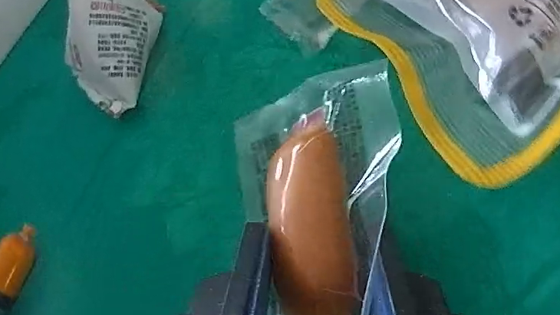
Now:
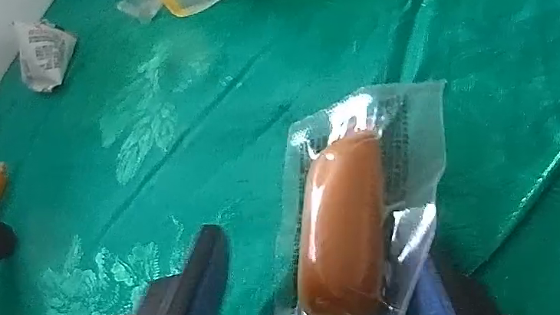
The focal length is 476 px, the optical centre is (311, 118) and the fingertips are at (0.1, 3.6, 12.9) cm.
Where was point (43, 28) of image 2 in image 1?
[114, 0]
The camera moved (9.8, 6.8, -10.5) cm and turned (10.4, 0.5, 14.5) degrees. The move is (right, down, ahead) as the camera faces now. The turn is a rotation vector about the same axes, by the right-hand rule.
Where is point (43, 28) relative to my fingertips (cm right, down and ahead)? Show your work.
Match in image 1: (114, 0)
Lens distortion: too large to triangulate
Depth ≈ 28.9 cm
Right of the camera ≈ -18.6 cm
Down from the camera ≈ -6.3 cm
Offset = (right, down, depth) − fingertips = (-18.6, -6.3, 28.9) − (0.1, 3.6, 12.9) = (-18.7, -9.9, 16.0) cm
Between the fingers? no
